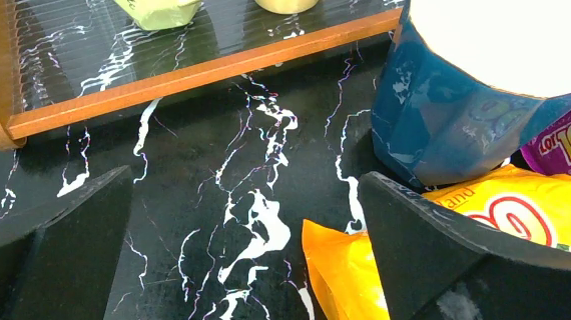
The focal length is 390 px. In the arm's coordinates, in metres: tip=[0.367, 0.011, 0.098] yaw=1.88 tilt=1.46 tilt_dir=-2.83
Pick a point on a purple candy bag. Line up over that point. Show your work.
Purple candy bag: at (546, 153)
Spot straight below the gripper: (252, 252)
Gap right in the image ≈ 0.172 m
Gap up in the image ≈ 0.050 m
Image right, in the arm's axes = (cos(yaw), sin(yaw)) = (cos(1.88), sin(1.88)) = (-0.304, 0.953)
Image up, in the arm's axes = (-sin(yaw), cos(yaw)) = (-0.953, -0.304)
Move = gap right × image right + gap up × image up = 0.172 × (-0.304, 0.953) + 0.050 × (-0.953, -0.304) = (-0.100, 0.149) m
Target = tip + move = (0.367, 0.011) + (-0.100, 0.149) = (0.267, 0.160) m
Distance to move = √((-0.100)² + 0.149²) = 0.179 m
Already lined up (within 0.02 m)? 0.179 ≥ 0.02, so no
